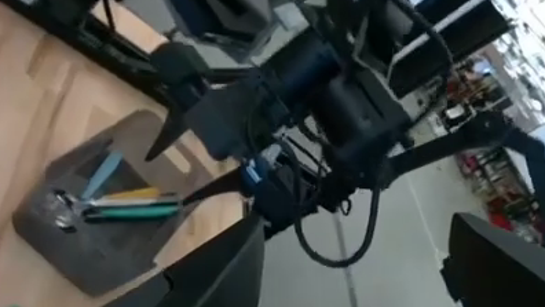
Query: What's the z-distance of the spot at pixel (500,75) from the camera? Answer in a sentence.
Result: It's about 179.2 inches away.
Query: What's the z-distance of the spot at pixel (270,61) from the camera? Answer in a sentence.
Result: It's about 15.3 inches away.
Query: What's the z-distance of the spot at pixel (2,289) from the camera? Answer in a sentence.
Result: It's about 16.4 inches away.
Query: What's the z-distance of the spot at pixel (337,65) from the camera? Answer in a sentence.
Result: It's about 14.4 inches away.
